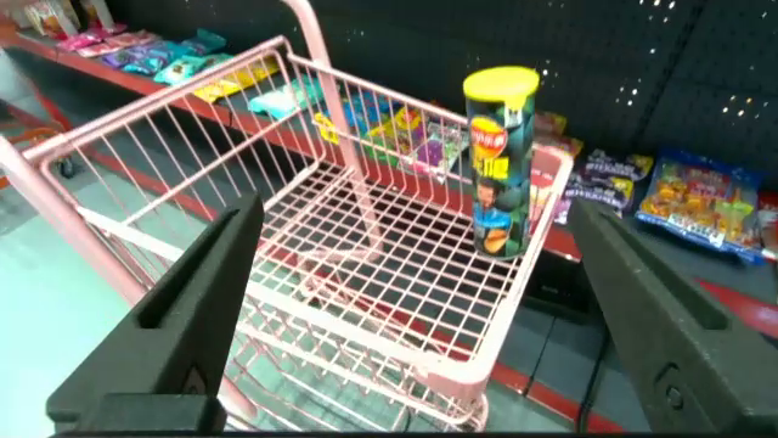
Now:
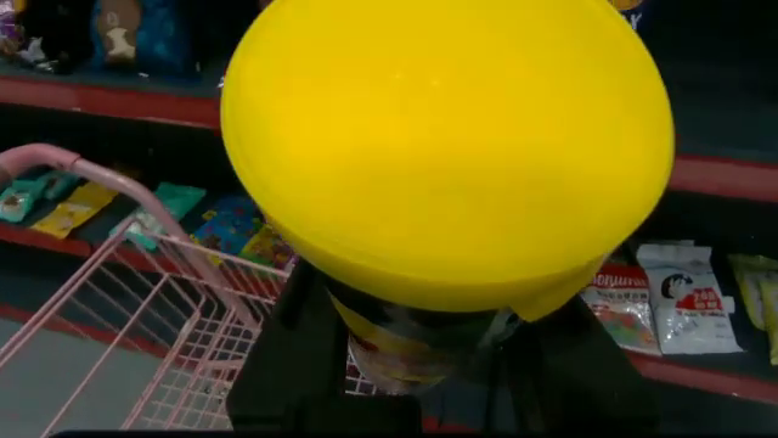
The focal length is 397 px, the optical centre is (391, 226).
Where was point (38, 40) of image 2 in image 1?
out of view
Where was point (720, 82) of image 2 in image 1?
out of view
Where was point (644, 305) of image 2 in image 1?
out of view
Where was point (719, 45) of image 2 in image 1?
out of view
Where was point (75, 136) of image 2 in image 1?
[235, 27]
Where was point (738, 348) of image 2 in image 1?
out of view
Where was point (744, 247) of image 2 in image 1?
out of view
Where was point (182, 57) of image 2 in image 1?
out of view
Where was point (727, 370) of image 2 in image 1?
out of view
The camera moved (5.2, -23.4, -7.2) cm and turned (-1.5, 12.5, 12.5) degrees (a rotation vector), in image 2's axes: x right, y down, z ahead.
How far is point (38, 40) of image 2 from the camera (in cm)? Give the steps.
In image 1: out of view, so can't triangulate
Depth: about 61.2 cm
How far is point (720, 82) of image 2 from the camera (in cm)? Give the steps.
In image 1: out of view, so can't triangulate
Depth: about 56.1 cm
